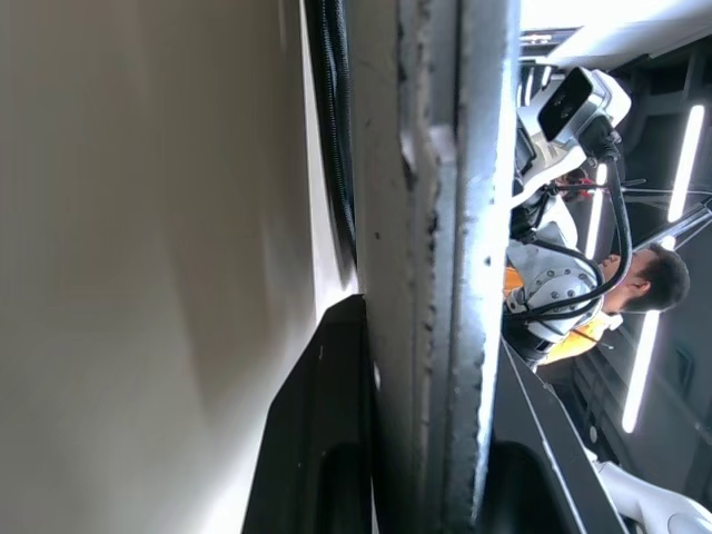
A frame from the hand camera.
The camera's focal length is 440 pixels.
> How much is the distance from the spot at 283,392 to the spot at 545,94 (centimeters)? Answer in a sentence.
Measured in 3D, the distance from the spot at 283,392 to the spot at 545,94 is 30.7 cm.
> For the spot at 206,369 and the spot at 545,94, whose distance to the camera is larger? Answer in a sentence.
Seen from the camera, of the spot at 206,369 and the spot at 545,94 the further one is the spot at 545,94.
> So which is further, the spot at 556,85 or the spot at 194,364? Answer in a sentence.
Seen from the camera, of the spot at 556,85 and the spot at 194,364 the further one is the spot at 556,85.
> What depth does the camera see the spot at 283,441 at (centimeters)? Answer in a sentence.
The z-distance from the camera to the spot at 283,441 is 6.1 cm.
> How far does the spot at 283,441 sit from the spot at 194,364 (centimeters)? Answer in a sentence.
The straight-line distance between the spot at 194,364 and the spot at 283,441 is 3.8 cm.
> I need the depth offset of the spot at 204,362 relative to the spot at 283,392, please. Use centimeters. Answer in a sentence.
How much farther the spot at 204,362 is than the spot at 283,392 from the camera: 2.6 cm.
